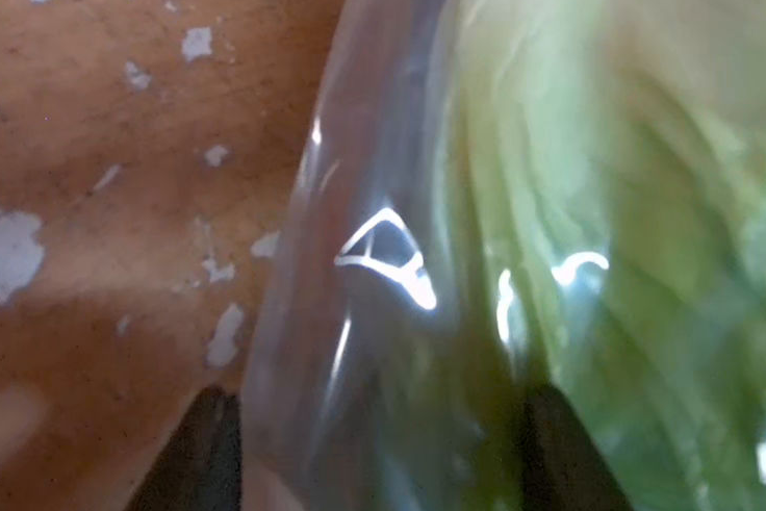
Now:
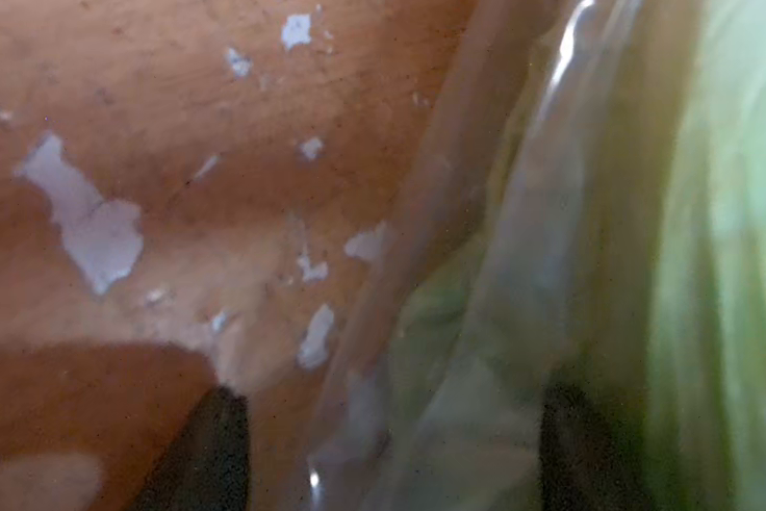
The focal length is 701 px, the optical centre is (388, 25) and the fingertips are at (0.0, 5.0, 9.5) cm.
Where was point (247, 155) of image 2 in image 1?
[149, 165]
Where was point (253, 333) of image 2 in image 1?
[160, 335]
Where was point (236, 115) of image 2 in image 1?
[137, 126]
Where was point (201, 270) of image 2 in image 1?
[104, 276]
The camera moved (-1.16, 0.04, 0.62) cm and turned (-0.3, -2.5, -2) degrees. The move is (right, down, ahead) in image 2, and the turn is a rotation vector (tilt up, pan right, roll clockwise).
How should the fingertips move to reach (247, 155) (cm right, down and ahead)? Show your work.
Same point in image 1: (149, 165)
Lens distortion: small
Without the rotation = (149, 165) rotated by (0.3, 2.5, 2) degrees = (178, 152)
Disparity in x = 178 - 247 = -69 px
Pixels from centre = 178 - 388 = -210 px
Depth = (focal length · move right - pixels from centre · move ahead) / disparity = (701 · (-1.16) - (-210) · 0.62) / (-69) = (-813.16 - (-130.2)) / (-69) = -682.96 / (-69) = 9.9 cm
Right of the camera = (x - centre x) · depth / focal length = (247 - 388) · 9.9 / 701 = -2.0 cm
Down from the camera = (y - centre y) · depth / focal length = (155 - 25) · 9.9 / 701 = 1.8 cm
From the fingertips = (right, down, depth) - fingertips = (-2.0, 1.8, 9.9) - (0.0, 5.0, 9.5) = (-2.0, -3.2, 0.4) cm
Would closing now pinch that exact spot? no
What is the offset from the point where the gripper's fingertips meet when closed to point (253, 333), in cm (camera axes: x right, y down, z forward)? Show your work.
Same point in image 1: (160, 335)
Lens distortion: small
Without the rotation = (160, 335) rotated by (0.3, 2.5, 2) degrees = (183, 319)
Disparity in x = 183 - 253 = -70 px
Pixels from centre = 183 - 388 = -205 px
Depth = (focal length · move right - pixels from centre · move ahead) / disparity = (701 · (-1.16) - (-205) · 0.62) / (-70) = (-813.16 - (-127.1)) / (-70) = -686.06 / (-70) = 9.8 cm
Right of the camera ≈ -1.9 cm
Down from the camera ≈ 4.0 cm
From the fingertips = (right, down, depth) - fingertips = (-1.9, 4.0, 9.8) - (0.0, 5.0, 9.5) = (-1.9, -1.0, 0.3) cm
Would closing now pinch that exact spot? maybe
